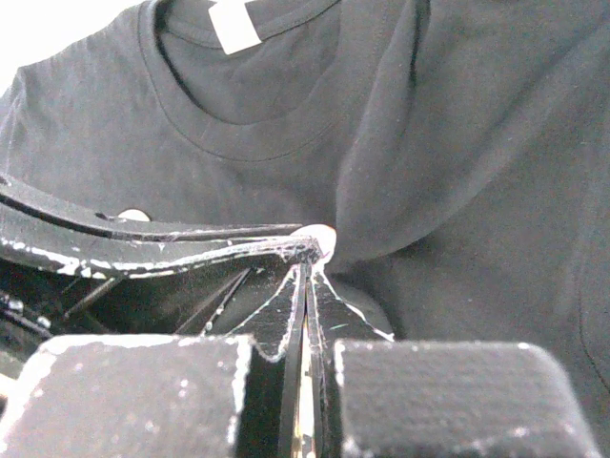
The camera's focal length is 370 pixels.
lens-to-spot at pixel column 6, row 114 distance: 35.0 centimeters
closer one (the white label at pixel column 233, row 24, the spot at pixel column 144, row 214): the white label at pixel column 233, row 24
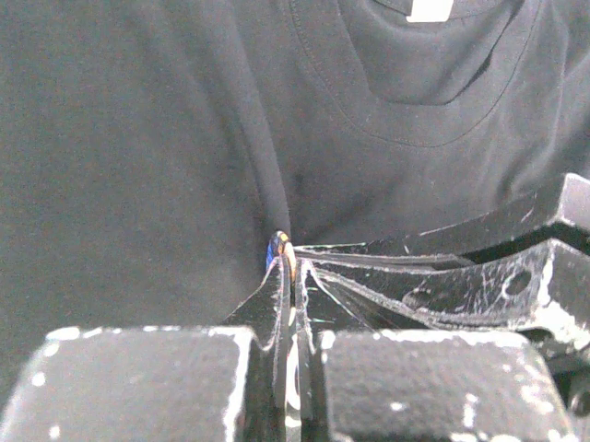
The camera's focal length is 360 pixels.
lens-to-spot at pixel column 157, row 290 distance: 16.2 centimeters
closer one (the spot at pixel column 414, row 75, the spot at pixel column 392, row 267): the spot at pixel column 392, row 267
